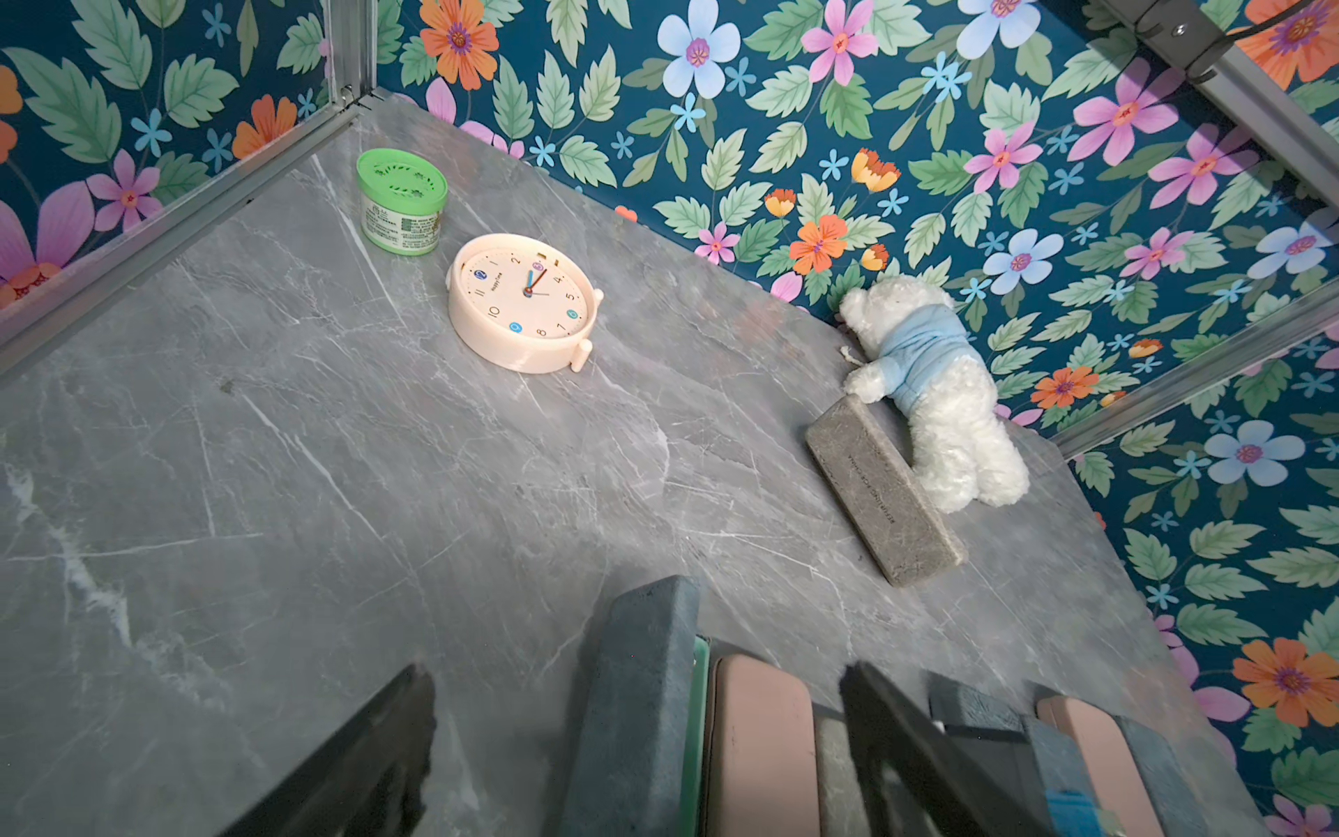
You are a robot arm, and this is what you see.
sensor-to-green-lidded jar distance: 38.7 cm
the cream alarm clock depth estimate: 40.1 cm
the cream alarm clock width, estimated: 12.0 cm
